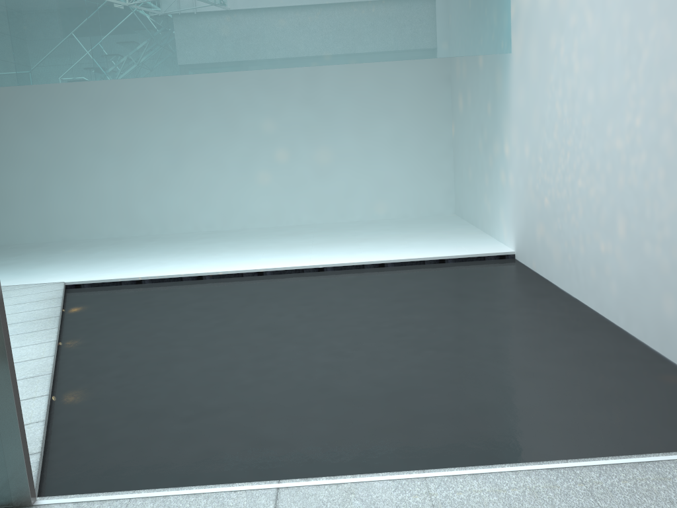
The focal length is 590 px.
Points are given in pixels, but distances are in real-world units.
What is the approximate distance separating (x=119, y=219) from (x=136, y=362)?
435 centimetres

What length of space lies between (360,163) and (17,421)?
219 inches

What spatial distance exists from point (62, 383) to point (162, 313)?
3.64 ft

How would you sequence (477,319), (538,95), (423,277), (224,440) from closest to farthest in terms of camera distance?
1. (224,440)
2. (477,319)
3. (538,95)
4. (423,277)

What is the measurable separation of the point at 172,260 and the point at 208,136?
205 cm

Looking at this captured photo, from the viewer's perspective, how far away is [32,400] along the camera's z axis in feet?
8.25

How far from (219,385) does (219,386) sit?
15mm

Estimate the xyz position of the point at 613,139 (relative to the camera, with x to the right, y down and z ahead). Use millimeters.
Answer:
(1421, -484, 3023)

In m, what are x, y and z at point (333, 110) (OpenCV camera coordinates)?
(-0.06, -1.44, 6.85)

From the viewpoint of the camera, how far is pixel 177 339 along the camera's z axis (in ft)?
11.0

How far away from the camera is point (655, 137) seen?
2637 millimetres

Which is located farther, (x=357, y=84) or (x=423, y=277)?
(x=357, y=84)

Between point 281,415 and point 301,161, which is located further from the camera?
point 301,161

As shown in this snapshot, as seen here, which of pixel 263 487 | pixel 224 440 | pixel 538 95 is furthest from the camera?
pixel 538 95

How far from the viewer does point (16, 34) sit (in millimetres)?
4468

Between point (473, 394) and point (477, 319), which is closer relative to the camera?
point (473, 394)

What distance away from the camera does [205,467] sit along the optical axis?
6.61 feet

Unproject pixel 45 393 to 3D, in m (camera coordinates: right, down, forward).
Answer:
(-1.29, 0.70, 2.58)

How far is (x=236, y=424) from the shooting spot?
7.57 ft

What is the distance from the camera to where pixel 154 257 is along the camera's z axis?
18.3 feet

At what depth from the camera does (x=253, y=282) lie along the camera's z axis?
15.1ft

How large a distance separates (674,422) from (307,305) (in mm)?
2265

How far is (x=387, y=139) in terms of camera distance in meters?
6.92
